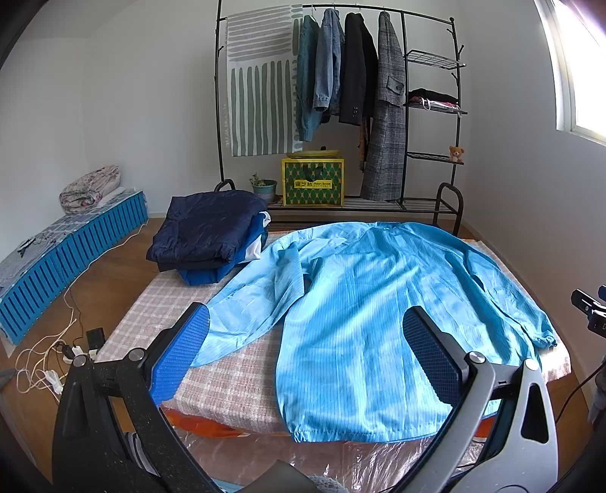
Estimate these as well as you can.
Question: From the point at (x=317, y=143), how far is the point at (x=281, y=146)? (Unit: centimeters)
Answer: 25.0

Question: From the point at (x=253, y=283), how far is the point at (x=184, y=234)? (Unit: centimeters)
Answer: 22.7

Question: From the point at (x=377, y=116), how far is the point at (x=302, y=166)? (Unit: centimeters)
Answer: 46.5

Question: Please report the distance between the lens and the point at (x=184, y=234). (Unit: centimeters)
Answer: 56.3

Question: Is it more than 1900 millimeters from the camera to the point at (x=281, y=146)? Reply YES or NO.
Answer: NO

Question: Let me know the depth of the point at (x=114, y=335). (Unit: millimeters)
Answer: 427

